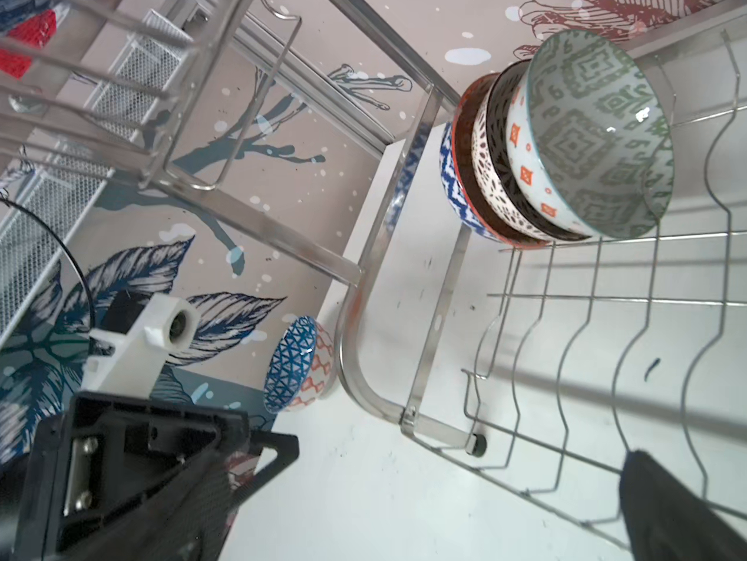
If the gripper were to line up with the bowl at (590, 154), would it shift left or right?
Right
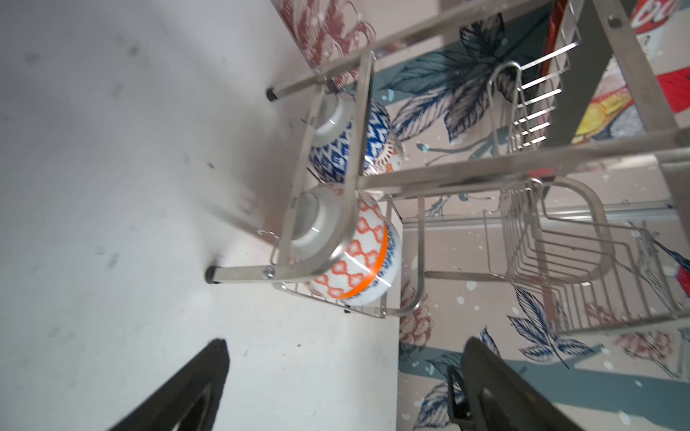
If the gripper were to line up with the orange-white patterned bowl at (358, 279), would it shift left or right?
Right
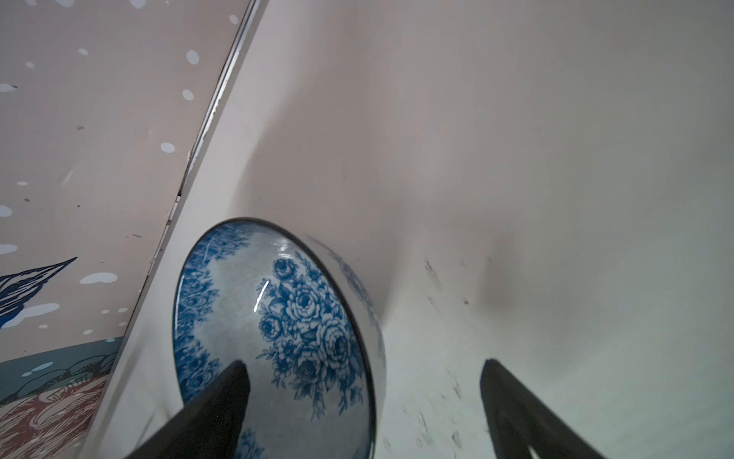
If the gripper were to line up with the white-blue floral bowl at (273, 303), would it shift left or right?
Left
